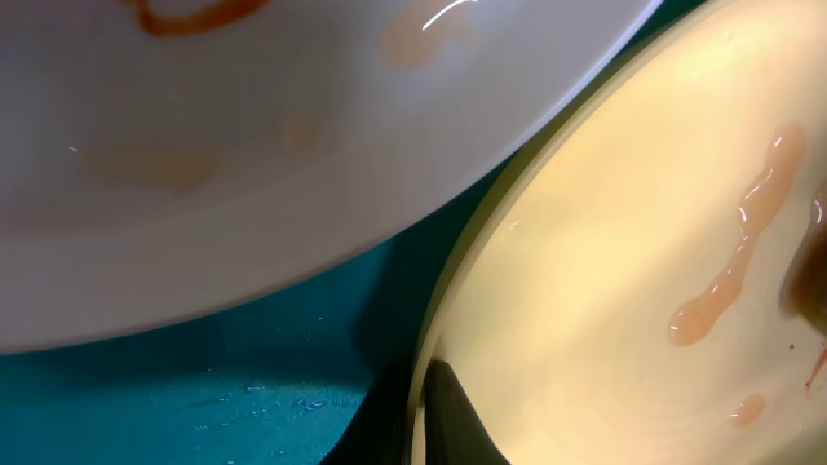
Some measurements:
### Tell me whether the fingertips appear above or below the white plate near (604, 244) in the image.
below

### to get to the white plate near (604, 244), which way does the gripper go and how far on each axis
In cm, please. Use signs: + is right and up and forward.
[4.1, 3.1, 0.9]

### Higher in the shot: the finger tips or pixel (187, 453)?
the finger tips

